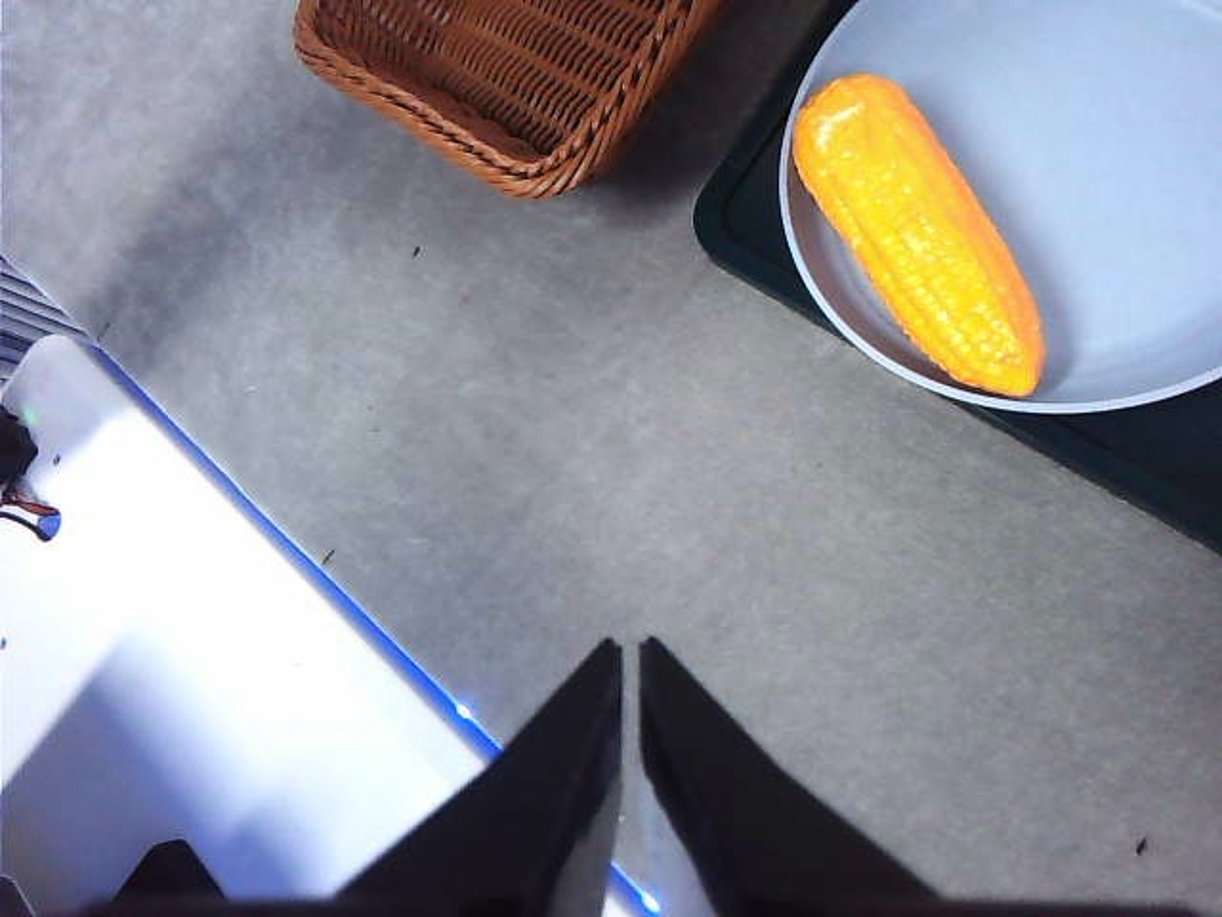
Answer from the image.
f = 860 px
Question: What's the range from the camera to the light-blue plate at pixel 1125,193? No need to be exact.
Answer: That's 12 in.

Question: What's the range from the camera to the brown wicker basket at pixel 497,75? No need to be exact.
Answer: That's 17 in.

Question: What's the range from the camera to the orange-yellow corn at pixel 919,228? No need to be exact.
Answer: That's 12 in.

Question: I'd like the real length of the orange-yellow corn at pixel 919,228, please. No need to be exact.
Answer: Somewhere around 5 in.

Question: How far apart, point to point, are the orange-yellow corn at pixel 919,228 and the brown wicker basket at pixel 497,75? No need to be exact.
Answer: They're about 9 in apart.

